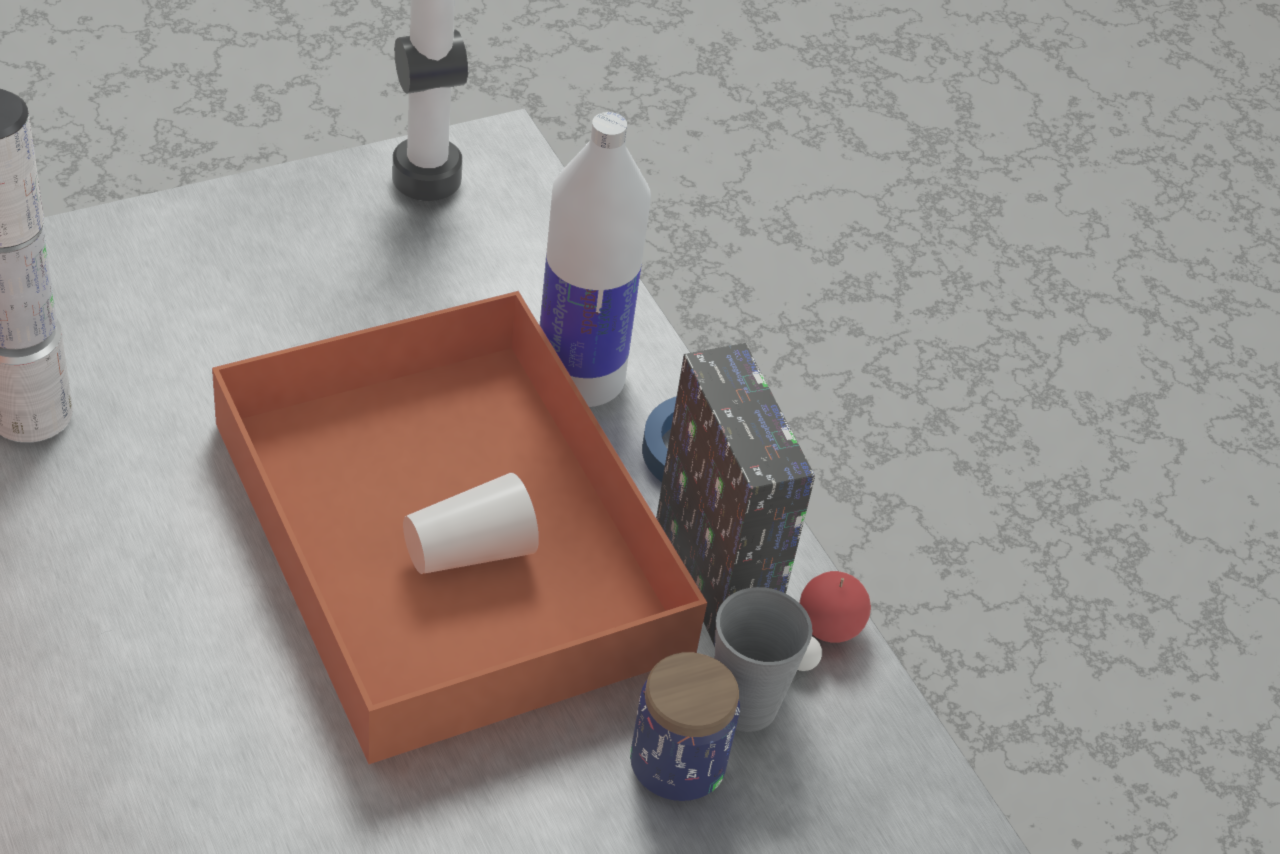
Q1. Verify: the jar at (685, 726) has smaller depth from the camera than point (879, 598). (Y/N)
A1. Y

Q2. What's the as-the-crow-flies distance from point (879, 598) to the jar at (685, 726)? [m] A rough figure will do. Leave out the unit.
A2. 1.2

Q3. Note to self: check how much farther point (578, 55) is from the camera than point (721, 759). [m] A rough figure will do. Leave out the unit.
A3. 1.8

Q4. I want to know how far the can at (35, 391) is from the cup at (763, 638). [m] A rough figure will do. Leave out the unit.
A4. 0.7

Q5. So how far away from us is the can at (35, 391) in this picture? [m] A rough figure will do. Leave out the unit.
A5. 1.8

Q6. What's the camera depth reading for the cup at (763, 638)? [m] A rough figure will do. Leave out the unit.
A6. 1.7

